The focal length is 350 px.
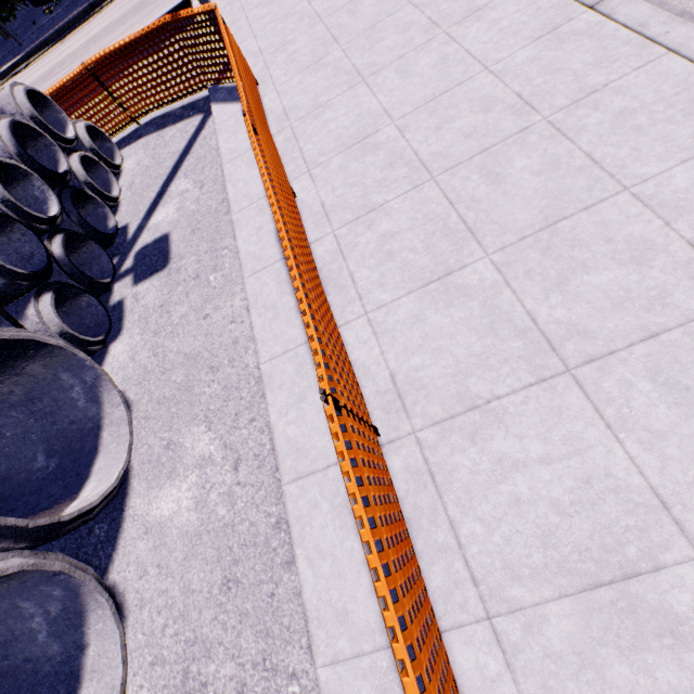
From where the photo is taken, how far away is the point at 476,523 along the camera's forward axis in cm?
243

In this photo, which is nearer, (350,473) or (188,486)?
(350,473)

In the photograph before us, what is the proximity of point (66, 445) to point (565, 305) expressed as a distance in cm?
568

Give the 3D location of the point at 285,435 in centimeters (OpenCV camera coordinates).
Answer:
(-57, 82, 323)

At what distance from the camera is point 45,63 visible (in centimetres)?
1428

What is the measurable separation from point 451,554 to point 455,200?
3.24 m

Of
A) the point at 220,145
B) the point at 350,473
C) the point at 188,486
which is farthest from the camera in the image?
the point at 220,145

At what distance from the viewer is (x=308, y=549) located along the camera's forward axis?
2752mm

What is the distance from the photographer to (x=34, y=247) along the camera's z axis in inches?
182

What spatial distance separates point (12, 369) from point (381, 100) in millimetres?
5594

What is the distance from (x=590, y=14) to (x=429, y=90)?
1.88 meters

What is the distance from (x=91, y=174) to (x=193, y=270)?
3883mm

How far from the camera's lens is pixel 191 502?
11.4 ft

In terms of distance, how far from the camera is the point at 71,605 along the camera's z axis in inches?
123

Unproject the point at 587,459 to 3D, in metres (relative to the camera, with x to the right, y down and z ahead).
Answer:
(1.63, 0.76, 2.35)

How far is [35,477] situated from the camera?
432cm

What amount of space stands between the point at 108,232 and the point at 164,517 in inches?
205

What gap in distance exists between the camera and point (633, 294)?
8.71 ft

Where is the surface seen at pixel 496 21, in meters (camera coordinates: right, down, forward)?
(1.96, -4.29, 4.57)

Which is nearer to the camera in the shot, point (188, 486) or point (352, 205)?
point (188, 486)

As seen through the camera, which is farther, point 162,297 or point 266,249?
point 162,297

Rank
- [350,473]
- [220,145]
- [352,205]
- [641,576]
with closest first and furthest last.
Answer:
1. [350,473]
2. [641,576]
3. [352,205]
4. [220,145]

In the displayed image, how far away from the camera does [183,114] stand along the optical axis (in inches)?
284
